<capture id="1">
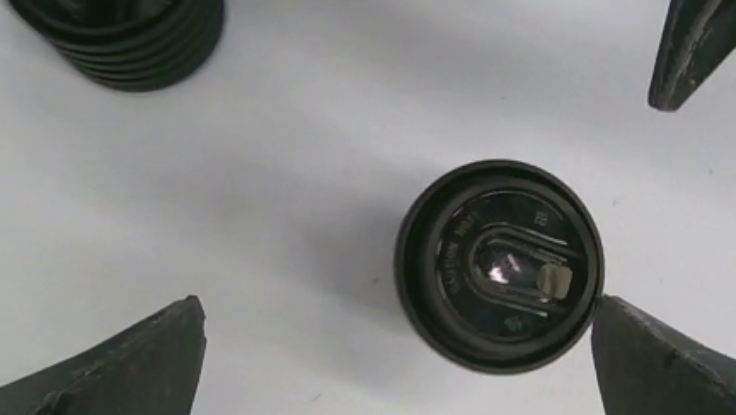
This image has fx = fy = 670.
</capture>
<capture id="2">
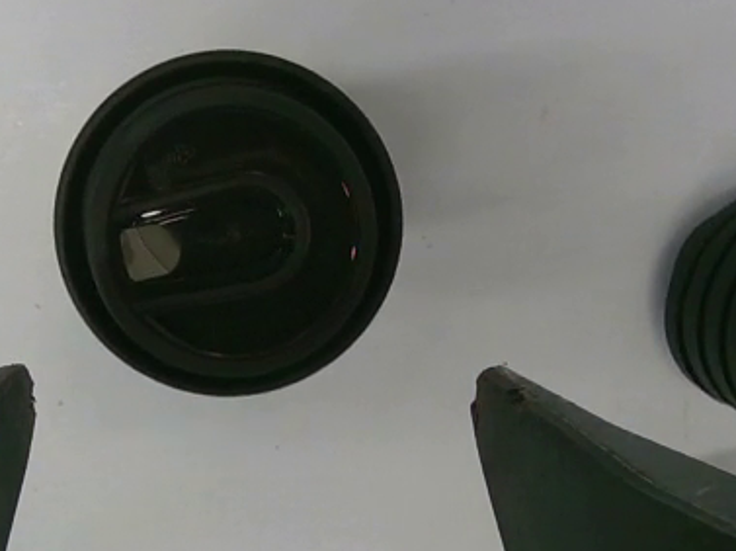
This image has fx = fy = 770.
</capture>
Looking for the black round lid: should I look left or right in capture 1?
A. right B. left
A
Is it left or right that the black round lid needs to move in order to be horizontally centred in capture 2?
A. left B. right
B
